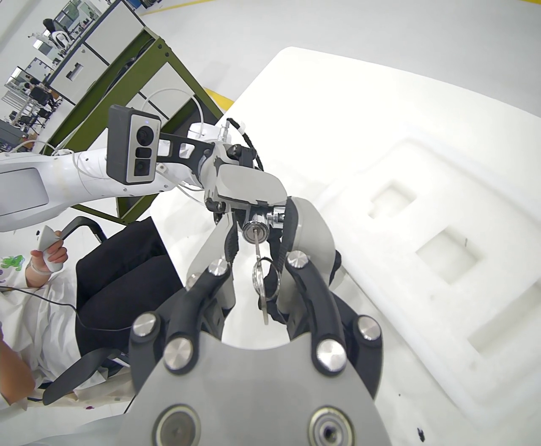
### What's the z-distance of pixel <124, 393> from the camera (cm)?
approx. 68.4 cm

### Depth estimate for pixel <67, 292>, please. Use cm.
approx. 61.5 cm

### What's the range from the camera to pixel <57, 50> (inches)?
approx. 150.6 in

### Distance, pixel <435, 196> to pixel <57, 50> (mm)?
approx. 6676 mm

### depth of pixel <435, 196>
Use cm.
approx. 24.4 cm

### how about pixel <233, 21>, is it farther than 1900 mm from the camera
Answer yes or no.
yes

